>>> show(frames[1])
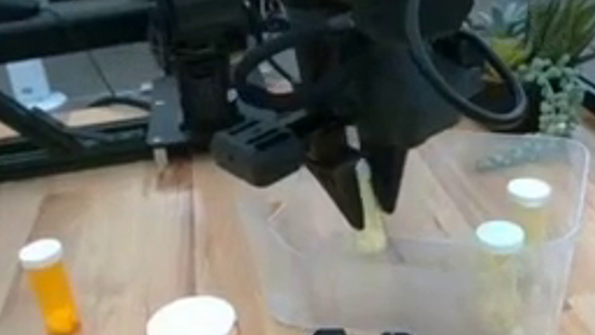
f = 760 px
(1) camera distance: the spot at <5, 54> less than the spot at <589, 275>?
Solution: no
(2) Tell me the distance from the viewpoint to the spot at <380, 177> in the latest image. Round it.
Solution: approximately 49 centimeters
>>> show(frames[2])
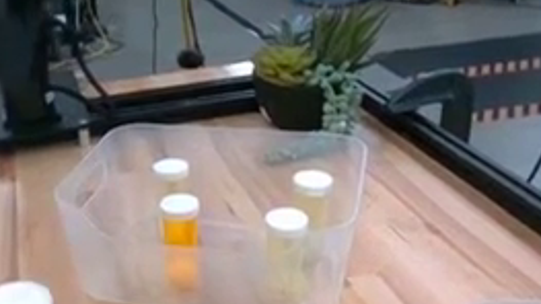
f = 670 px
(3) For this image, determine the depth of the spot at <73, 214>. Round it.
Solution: approximately 42 centimeters
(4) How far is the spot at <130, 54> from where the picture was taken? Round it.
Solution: approximately 339 centimeters
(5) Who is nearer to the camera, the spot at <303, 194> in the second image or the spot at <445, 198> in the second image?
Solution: the spot at <303, 194> in the second image
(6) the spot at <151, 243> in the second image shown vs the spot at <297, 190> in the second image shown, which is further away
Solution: the spot at <297, 190> in the second image shown
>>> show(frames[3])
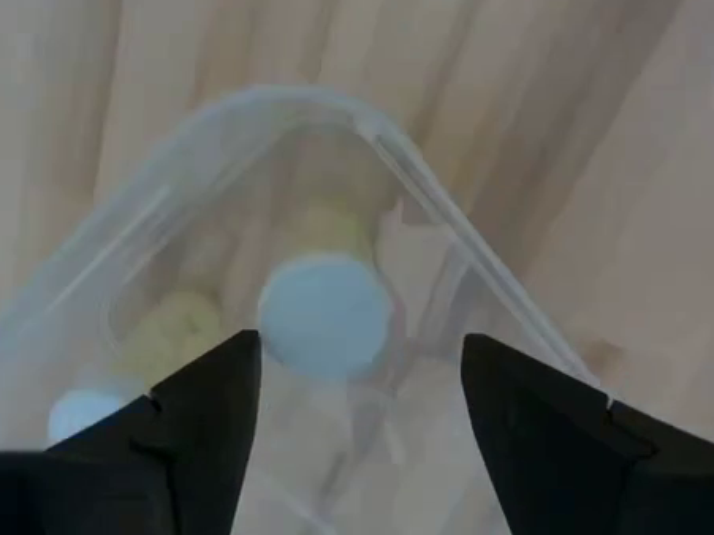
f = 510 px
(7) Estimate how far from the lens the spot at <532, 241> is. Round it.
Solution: approximately 16 centimeters
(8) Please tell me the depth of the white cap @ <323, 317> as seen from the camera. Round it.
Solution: approximately 10 centimeters
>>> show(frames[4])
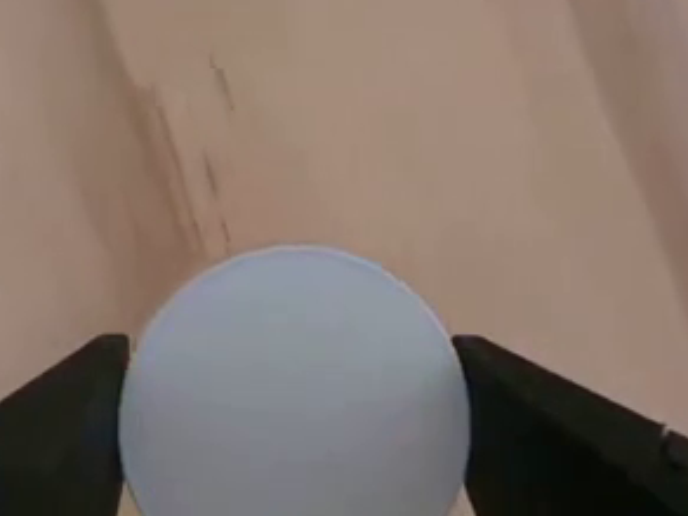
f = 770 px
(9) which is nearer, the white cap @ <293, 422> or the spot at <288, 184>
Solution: the white cap @ <293, 422>
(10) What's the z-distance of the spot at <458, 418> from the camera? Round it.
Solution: approximately 10 centimeters
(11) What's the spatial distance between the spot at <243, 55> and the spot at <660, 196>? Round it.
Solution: approximately 11 centimeters
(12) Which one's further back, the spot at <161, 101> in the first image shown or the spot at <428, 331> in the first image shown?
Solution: the spot at <161, 101> in the first image shown
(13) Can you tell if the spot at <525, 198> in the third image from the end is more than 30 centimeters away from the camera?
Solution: yes
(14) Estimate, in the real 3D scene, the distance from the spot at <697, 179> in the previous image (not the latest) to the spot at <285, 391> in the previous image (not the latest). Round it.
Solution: approximately 15 centimeters
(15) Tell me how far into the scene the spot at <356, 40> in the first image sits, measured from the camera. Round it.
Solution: approximately 42 centimeters
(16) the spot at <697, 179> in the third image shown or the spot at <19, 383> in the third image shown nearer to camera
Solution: the spot at <697, 179> in the third image shown
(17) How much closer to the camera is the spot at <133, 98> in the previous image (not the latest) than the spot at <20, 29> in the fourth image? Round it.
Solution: 3 centimeters
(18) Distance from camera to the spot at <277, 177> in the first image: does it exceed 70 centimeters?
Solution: no
